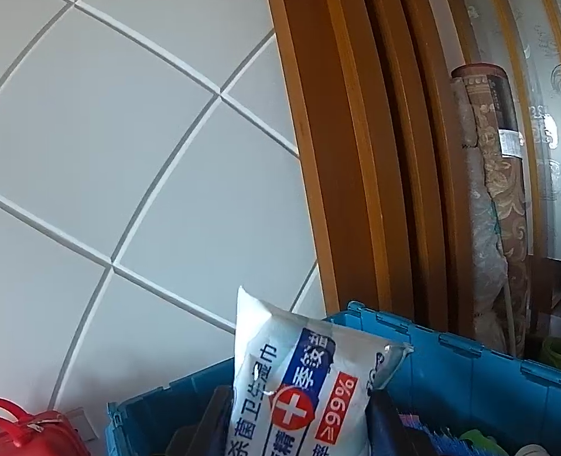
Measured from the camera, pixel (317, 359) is 103 millimeters away.
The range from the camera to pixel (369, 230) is 806 millimeters.
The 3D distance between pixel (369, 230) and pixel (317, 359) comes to 729 millimeters.
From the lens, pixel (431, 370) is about 405 millimeters away.
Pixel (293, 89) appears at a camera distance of 733 millimeters.
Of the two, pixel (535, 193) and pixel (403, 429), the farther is pixel (535, 193).
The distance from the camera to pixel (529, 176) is 1097 millimeters.
